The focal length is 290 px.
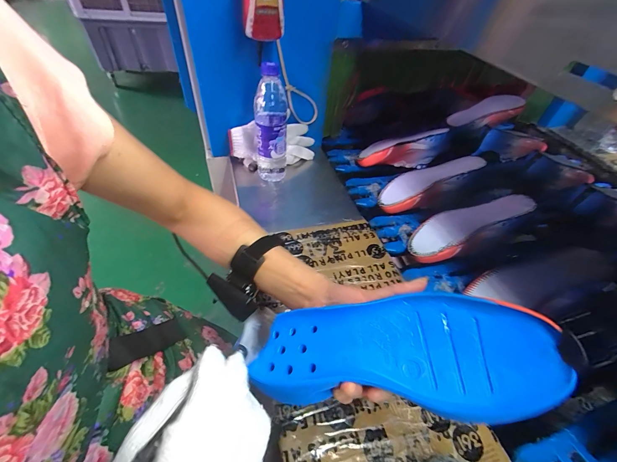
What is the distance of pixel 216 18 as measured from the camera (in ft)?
1.772

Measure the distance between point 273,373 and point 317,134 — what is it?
577mm

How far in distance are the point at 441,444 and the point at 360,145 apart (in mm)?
725

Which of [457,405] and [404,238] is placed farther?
[404,238]

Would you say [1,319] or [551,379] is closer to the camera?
[1,319]

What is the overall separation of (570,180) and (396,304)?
2.456 ft

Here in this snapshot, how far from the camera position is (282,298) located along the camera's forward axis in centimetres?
34.7

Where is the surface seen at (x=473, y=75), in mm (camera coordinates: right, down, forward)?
(440, -417, 764)

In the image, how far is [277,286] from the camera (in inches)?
13.65

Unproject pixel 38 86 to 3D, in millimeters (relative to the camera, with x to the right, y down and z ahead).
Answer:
(-181, -97, 192)

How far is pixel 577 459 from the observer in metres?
0.355

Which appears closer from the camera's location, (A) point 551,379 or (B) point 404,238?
(A) point 551,379

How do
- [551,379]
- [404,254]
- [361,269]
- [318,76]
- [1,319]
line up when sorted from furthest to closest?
[318,76], [404,254], [361,269], [551,379], [1,319]

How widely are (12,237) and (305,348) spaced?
23.2 centimetres

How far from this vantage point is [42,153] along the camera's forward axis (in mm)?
178

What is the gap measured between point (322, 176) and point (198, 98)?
319 millimetres

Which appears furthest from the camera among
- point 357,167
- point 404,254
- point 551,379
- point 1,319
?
point 357,167

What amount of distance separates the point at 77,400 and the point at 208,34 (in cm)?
62.3

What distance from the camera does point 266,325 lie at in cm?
29.6

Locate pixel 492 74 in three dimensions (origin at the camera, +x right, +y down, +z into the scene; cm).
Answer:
(46.8, -39.9, 72.7)

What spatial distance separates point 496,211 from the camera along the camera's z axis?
0.541 metres

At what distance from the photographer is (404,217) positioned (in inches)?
25.01

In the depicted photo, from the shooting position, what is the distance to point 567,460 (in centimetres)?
35.3
